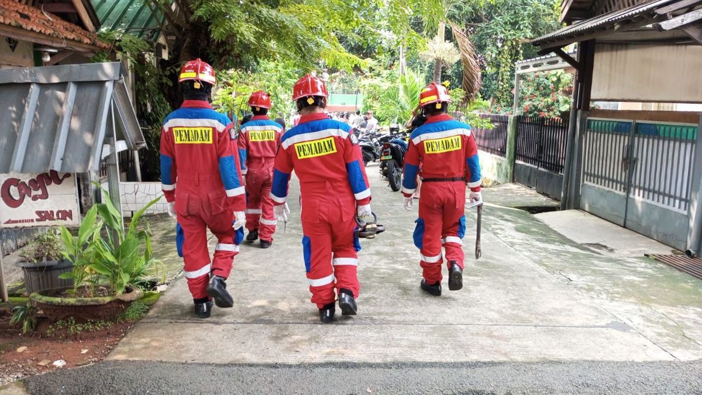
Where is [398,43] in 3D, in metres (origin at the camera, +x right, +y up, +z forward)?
(0.99, 3.18, 11.59)

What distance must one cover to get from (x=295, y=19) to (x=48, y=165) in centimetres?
519

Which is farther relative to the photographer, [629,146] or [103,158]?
[629,146]

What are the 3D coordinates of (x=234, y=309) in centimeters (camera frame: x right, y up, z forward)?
(-101, -97, 486)

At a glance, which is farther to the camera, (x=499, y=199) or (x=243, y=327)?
(x=499, y=199)

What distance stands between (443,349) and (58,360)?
2.71 metres

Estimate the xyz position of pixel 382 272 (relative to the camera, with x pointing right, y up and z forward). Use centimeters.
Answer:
(34, -81, 604)

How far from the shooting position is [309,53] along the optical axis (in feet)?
30.0

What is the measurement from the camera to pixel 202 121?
4.46 m

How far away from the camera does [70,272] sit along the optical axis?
4.56 metres

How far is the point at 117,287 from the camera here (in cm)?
445

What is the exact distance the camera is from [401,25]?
11203 mm

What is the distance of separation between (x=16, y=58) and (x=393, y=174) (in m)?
6.84

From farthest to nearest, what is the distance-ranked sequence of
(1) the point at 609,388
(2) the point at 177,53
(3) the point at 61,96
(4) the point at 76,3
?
1. (2) the point at 177,53
2. (4) the point at 76,3
3. (3) the point at 61,96
4. (1) the point at 609,388

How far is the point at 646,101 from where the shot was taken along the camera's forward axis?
35.7ft

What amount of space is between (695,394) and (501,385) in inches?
46.8

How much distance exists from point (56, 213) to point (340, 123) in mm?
2332

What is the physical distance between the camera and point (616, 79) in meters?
10.3

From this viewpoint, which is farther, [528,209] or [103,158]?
[528,209]

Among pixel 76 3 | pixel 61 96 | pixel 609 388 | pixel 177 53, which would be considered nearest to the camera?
pixel 609 388

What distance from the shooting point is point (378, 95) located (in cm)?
2180

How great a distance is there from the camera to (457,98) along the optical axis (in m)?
14.5

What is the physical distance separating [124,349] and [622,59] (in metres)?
9.72
